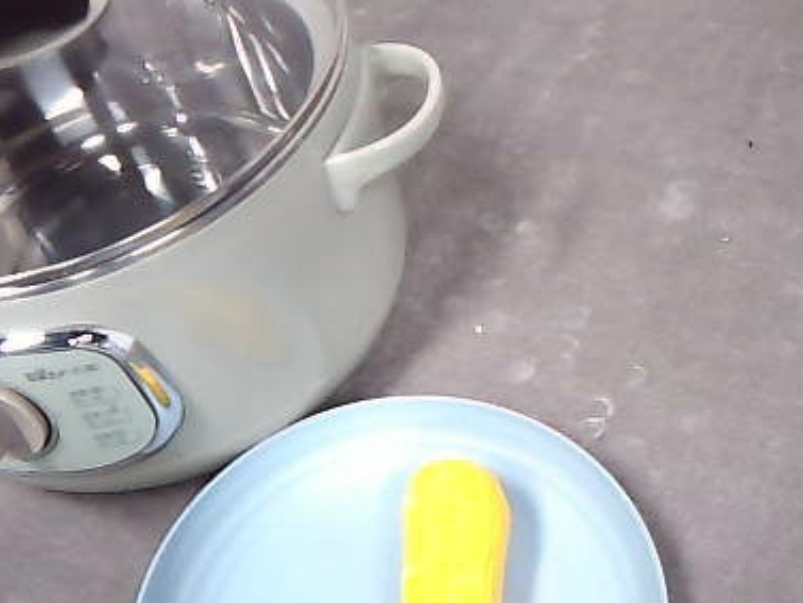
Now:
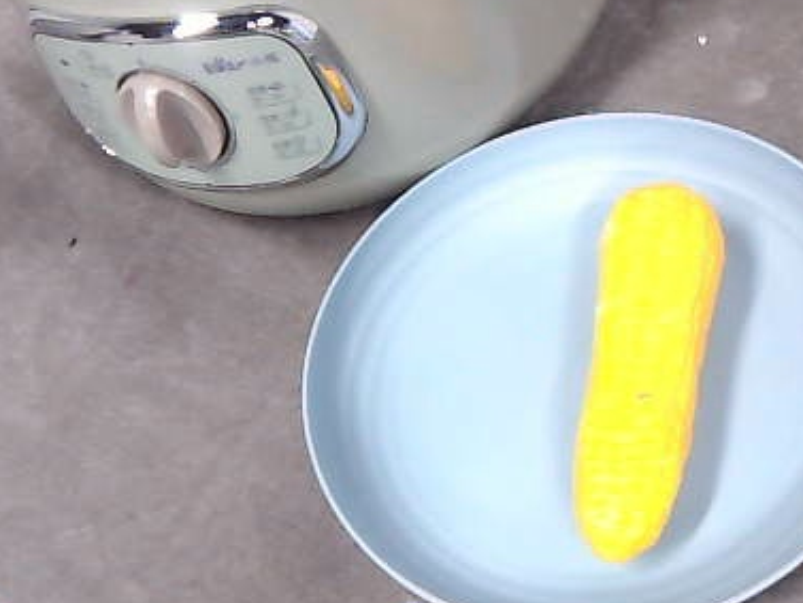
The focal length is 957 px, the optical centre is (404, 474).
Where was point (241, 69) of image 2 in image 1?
[63, 377]
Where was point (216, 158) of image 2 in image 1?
[38, 450]
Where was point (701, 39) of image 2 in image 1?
[478, 328]
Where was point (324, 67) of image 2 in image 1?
[142, 370]
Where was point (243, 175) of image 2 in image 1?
[67, 463]
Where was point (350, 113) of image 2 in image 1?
[168, 406]
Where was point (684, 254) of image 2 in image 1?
[474, 521]
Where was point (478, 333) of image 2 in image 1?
[298, 595]
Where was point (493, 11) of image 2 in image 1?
[293, 319]
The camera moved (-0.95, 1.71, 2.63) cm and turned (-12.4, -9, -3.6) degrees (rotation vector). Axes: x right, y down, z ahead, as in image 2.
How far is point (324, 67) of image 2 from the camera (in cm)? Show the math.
Same point in image 1: (142, 370)
Lens distortion: small
Corrected for the turn = (142, 370) rotated by (12.4, 9, 3.6) degrees = (303, 146)
Shift in y = 146 - 67 = 79 px
Pixels from centre = 146 - 474 = -328 px
Depth = (focal length * move down - pixels from centre * move ahead) / shift = (957 * 1.71 - (-328) * 2.63) / 79 = (1636.47 - (-862.64)) / 79 = 2499.11 / 79 = 31.6 cm
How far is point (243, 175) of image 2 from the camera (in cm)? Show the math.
Same point in image 1: (67, 463)
Lens distortion: small
Corrected for the turn = (67, 463) rotated by (12.4, 9, 3.6) degrees = (230, 240)
Shift in y = 240 - 175 = 65 px
Pixels from centre = 240 - 474 = -234 px
Depth = (focal length * move down - pixels from centre * move ahead) / shift = (957 * 1.71 - (-234) * 2.63) / 65 = (1636.47 - (-615.42)) / 65 = 2251.89 / 65 = 34.6 cm
